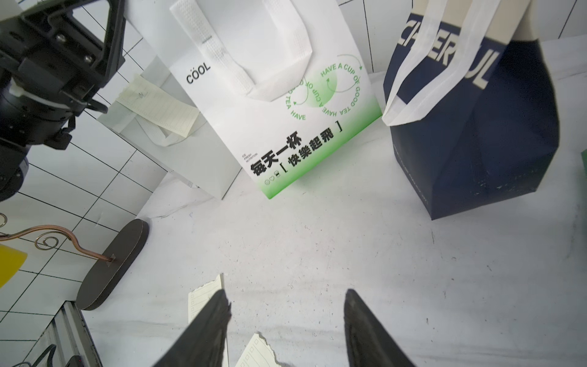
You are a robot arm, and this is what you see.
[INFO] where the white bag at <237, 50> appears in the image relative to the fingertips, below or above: Above.
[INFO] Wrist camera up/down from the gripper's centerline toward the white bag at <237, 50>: Up.
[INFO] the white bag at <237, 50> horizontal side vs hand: Left.
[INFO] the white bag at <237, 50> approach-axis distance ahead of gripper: 21.5 cm.
